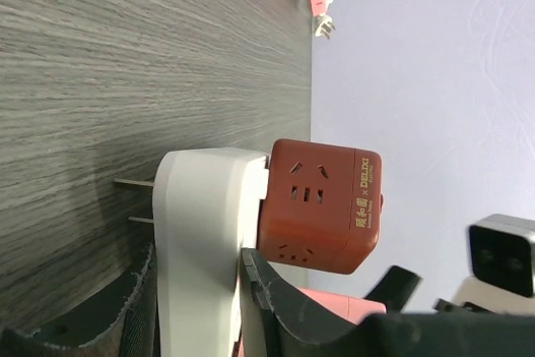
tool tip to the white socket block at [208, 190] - 1.3 inches
